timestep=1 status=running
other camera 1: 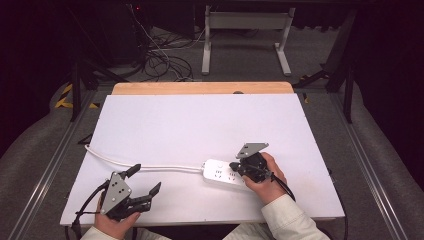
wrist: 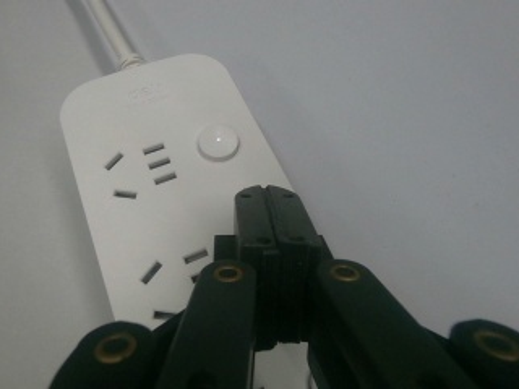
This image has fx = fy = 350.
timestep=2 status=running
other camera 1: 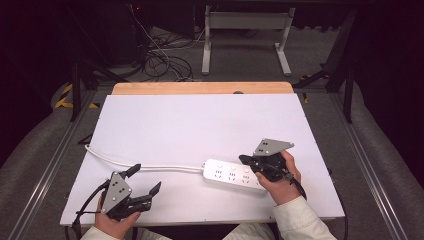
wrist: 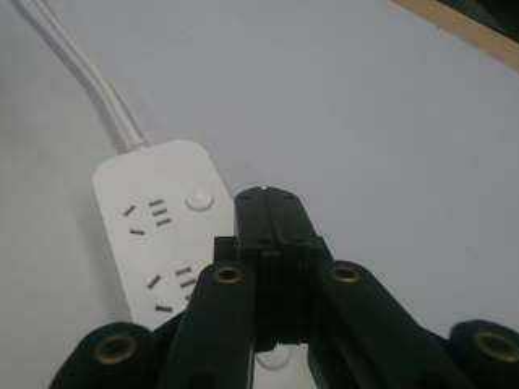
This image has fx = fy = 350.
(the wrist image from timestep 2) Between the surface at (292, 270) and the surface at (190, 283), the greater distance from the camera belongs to the surface at (190, 283).
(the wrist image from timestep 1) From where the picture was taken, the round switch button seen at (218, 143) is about 0.12 metres away.
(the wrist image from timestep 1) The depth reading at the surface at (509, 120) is 0.19 metres.
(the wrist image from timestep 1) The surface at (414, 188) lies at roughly 0.17 metres from the camera.
